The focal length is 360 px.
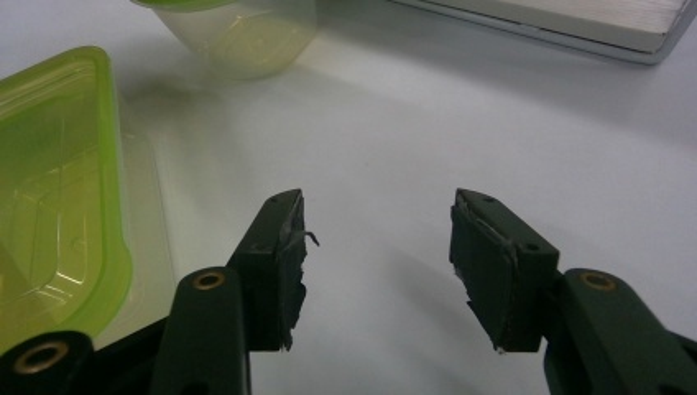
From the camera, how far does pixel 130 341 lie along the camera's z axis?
0.205ft

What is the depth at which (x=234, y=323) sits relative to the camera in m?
0.057

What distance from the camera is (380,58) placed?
20.3cm

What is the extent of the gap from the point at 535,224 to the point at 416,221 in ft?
0.149

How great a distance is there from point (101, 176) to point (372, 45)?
15.6 centimetres

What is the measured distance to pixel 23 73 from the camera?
17.1 cm

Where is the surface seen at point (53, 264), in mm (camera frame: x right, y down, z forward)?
(-145, 33, 174)

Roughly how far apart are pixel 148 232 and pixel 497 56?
0.197m

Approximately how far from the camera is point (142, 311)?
0.500 feet

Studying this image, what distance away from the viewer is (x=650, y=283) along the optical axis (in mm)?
120

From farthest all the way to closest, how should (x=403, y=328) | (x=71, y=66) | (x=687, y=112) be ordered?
(x=71, y=66) > (x=687, y=112) > (x=403, y=328)

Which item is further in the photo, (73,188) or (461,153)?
(73,188)

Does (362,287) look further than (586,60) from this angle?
No

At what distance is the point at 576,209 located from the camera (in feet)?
0.453

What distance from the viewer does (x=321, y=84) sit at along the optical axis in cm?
20.1

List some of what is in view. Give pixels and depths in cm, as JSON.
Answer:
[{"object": "green lid", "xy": [48, 190], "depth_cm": 19.9}]

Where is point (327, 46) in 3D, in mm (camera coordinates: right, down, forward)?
(-12, -91, 217)

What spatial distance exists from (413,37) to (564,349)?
186mm
